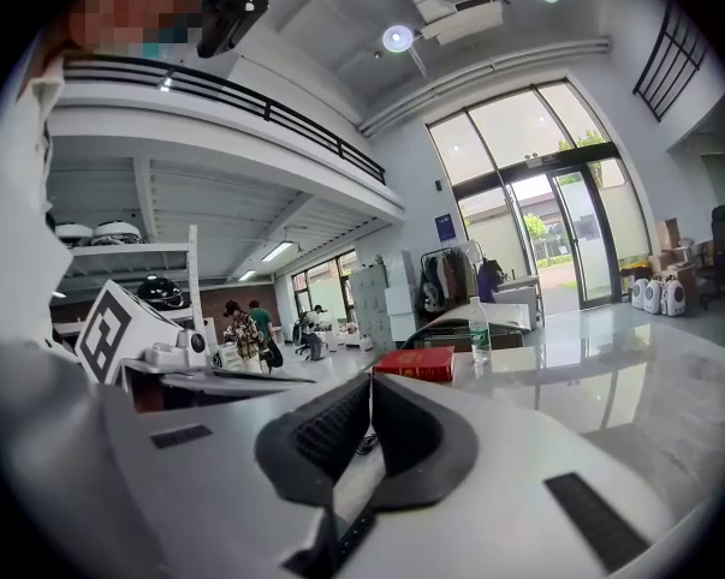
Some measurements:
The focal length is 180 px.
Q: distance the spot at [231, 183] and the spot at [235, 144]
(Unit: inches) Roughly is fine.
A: 31 in
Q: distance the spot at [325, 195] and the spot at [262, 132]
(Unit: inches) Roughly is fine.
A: 41 in
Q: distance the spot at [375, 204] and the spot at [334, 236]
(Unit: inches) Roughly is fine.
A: 78 in
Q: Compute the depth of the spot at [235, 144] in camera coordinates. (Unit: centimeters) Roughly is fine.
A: 113 cm
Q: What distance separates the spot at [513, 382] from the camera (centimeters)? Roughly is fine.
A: 37 cm
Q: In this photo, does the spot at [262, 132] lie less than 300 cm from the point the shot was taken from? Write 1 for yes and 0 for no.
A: 1
